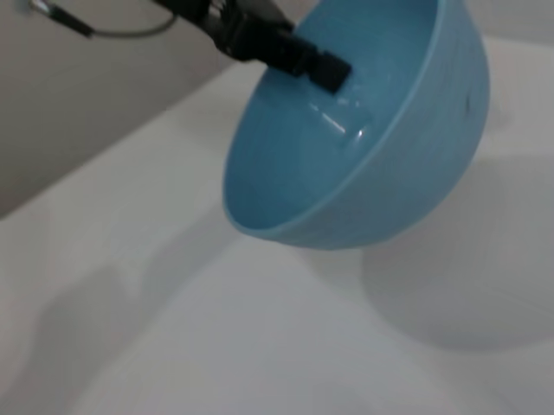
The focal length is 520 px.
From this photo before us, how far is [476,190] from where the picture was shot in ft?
1.149

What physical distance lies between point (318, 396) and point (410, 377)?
4.9cm

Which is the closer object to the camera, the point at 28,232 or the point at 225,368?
the point at 225,368

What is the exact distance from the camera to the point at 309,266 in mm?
359

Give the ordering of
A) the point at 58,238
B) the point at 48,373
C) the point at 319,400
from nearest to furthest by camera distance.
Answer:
the point at 319,400 → the point at 48,373 → the point at 58,238

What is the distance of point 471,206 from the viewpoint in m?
0.341

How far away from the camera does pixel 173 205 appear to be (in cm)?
49.5

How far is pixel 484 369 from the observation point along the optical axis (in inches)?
10.08

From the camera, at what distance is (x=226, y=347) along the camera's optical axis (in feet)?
1.095

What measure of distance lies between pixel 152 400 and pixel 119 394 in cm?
3.0

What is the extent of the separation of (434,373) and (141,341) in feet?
0.677

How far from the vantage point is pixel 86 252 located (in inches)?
19.42

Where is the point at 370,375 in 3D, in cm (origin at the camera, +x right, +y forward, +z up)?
(4.6, 27.8, -8.8)

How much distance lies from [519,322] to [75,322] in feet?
1.061

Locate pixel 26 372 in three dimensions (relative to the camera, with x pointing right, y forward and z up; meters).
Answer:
(-0.193, 0.398, -0.123)

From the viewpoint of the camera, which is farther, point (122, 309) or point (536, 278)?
point (122, 309)

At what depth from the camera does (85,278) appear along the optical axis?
0.461 metres
